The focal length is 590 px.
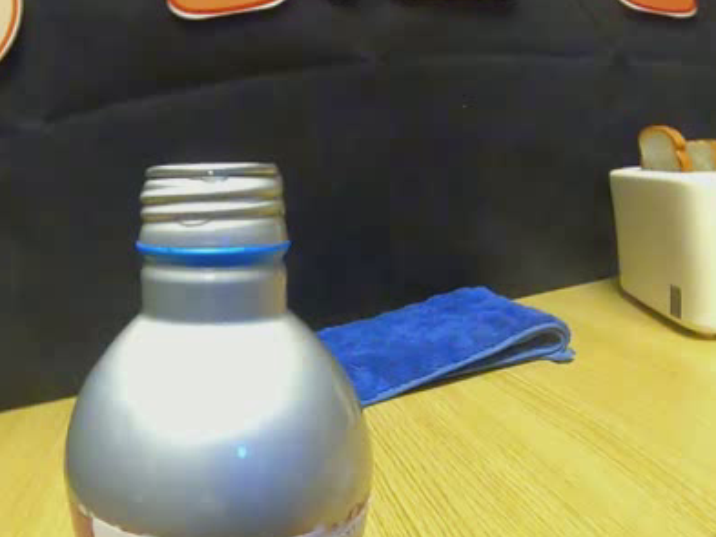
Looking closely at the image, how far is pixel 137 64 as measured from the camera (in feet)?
1.459

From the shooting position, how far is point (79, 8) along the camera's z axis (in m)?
0.419

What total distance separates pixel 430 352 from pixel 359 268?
14.5 centimetres

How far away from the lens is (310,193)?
1.685 ft

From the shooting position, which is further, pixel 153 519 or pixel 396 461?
pixel 396 461

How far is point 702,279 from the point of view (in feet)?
1.379

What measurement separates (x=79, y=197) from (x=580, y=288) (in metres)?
0.513

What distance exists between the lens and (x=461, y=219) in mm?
563

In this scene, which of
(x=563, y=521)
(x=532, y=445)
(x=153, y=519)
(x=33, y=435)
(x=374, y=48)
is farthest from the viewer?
(x=374, y=48)

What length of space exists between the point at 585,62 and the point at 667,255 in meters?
0.250

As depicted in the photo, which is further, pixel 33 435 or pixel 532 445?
pixel 33 435

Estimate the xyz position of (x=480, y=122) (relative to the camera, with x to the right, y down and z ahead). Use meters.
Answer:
(0.123, -0.161, 0.545)

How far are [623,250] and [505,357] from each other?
0.249 meters

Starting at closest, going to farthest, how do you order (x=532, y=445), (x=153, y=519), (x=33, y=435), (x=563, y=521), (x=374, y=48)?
(x=153, y=519), (x=563, y=521), (x=532, y=445), (x=33, y=435), (x=374, y=48)

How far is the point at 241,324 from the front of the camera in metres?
0.093

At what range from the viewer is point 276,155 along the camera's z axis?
1.631ft

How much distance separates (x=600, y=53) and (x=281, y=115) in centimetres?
36.0

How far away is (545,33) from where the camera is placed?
548 mm

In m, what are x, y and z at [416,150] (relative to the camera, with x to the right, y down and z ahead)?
(0.057, -0.125, 0.533)

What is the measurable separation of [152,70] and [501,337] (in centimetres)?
37.1

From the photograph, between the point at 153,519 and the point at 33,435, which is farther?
the point at 33,435

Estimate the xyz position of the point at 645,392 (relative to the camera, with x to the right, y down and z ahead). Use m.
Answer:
(0.195, 0.080, 0.346)

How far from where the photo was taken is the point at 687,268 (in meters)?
0.434
